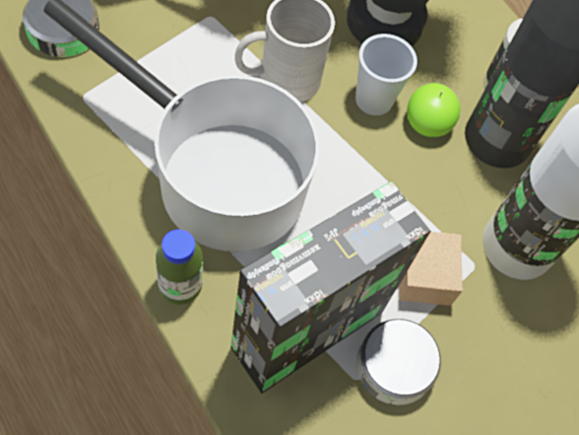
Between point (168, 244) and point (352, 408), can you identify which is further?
point (352, 408)

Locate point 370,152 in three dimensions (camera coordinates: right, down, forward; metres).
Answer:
(0.098, -0.079, 0.977)

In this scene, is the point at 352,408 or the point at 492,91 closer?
the point at 352,408

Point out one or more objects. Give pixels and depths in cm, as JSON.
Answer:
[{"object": "mug", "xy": [289, 57], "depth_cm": 91.9}, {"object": "bottle", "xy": [543, 65], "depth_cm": 81.3}, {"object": "box", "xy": [435, 271], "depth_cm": 86.4}, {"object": "can", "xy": [48, 31], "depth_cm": 96.4}]

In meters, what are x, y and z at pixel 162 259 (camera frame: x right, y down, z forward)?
(-0.123, 0.041, 0.798)

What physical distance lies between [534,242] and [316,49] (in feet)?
1.049

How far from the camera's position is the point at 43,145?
1.878 metres

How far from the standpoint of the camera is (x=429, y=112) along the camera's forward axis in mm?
949

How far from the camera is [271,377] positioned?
792mm

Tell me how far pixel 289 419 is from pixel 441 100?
406 millimetres

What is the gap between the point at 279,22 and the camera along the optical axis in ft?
3.157

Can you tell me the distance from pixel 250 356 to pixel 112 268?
1030 millimetres

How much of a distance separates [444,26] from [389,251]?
1.642 feet

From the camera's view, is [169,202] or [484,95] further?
[484,95]

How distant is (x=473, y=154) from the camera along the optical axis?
0.991 m

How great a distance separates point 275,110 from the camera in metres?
0.923

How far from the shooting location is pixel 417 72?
1.038 meters

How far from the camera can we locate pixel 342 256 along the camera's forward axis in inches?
26.70
